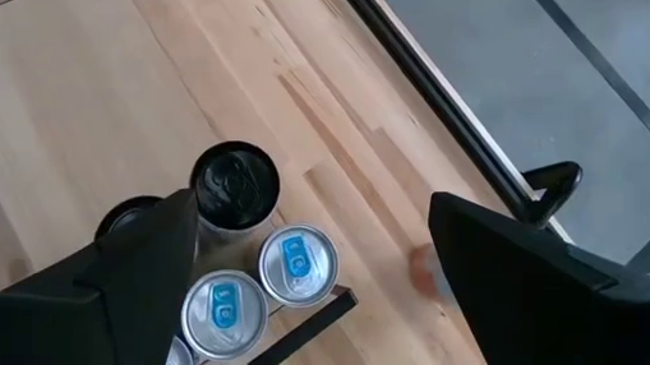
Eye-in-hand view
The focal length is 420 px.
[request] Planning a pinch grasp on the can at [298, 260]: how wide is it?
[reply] 2.0 inches
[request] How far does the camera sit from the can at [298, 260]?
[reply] 10.3 inches
